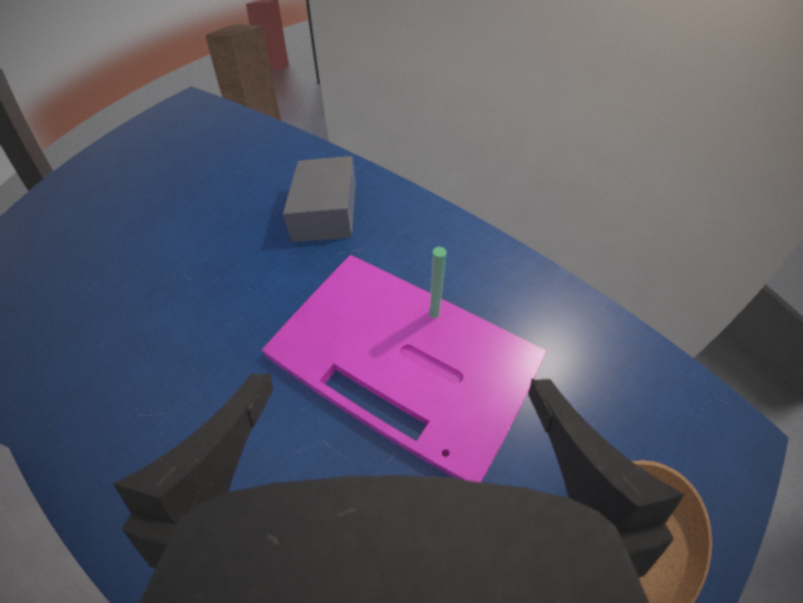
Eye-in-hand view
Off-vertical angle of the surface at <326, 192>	90 degrees
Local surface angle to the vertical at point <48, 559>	0 degrees
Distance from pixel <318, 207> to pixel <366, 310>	10.2 centimetres
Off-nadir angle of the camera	36 degrees
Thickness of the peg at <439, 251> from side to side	0.8 centimetres
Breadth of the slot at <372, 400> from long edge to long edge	1.6 centimetres
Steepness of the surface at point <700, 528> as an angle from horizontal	84 degrees
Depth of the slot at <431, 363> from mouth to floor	0.4 centimetres
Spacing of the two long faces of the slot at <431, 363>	1.0 centimetres
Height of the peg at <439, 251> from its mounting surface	6.4 centimetres
